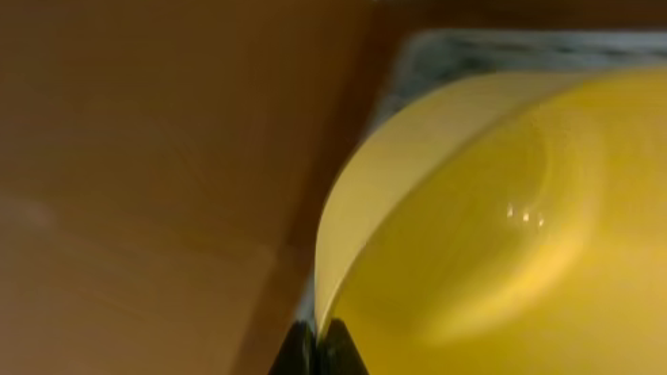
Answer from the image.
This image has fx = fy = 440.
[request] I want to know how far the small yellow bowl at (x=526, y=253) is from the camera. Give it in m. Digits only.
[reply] 0.158
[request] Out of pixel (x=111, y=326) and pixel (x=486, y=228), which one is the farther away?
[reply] pixel (x=111, y=326)
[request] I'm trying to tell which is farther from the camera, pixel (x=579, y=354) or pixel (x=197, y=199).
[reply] pixel (x=197, y=199)
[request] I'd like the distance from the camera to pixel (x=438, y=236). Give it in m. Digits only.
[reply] 0.148
